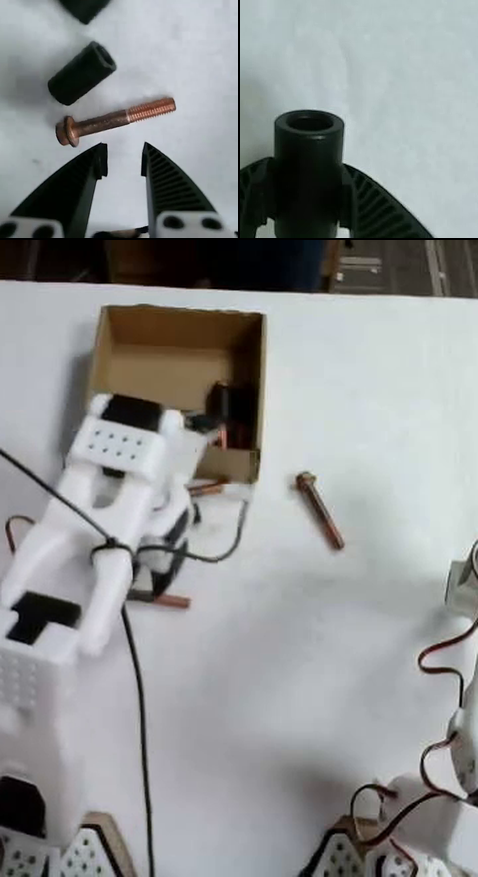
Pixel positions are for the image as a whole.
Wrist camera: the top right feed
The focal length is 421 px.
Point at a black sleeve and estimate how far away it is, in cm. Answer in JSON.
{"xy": [309, 160], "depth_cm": 12.1}
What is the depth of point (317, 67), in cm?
14.8
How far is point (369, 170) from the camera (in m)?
0.154
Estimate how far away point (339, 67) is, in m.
0.148
